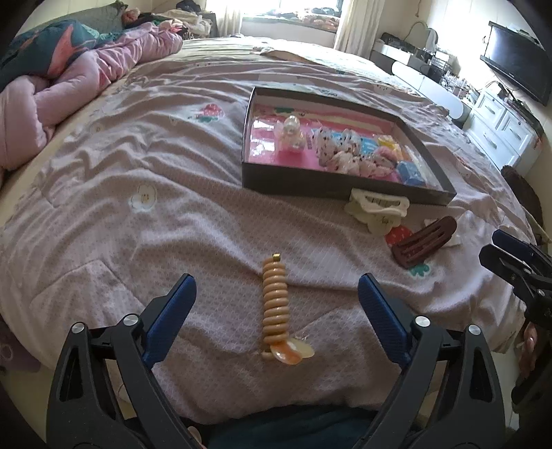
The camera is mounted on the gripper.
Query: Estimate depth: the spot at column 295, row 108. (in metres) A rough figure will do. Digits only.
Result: 0.35
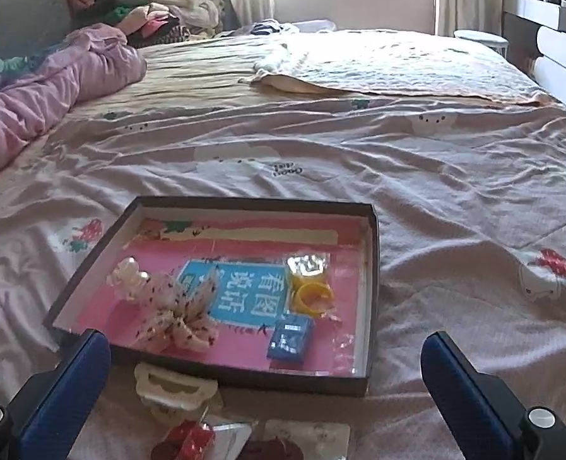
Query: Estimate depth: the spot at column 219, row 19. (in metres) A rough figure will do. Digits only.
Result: 2.31
